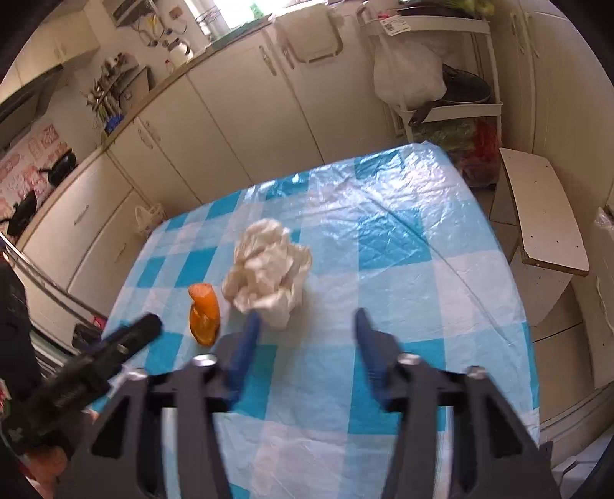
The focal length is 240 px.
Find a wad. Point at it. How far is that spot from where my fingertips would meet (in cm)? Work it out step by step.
Where the fingertips would meet: pixel (308, 322), depth ≈ 12.9 cm
Wad: pixel (269, 269), depth ≈ 16.5 cm
Ahead = object depth - fingertip depth = 16.5 - 12.9 = 3.6 cm
Right of the fingertips ≈ -2.8 cm
Down from the fingertips ≈ -2.8 cm
Straight-line distance = √(ahead² + right² + down²) = √(3.6² + (-2.8)² + (-2.8)²) = 5.4 cm
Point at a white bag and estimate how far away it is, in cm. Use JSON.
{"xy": [411, 77], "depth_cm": 46.6}
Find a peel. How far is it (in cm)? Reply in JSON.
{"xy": [203, 319], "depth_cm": 18.0}
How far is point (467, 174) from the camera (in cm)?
68.1
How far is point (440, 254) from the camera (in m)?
0.160
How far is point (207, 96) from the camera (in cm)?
78.5
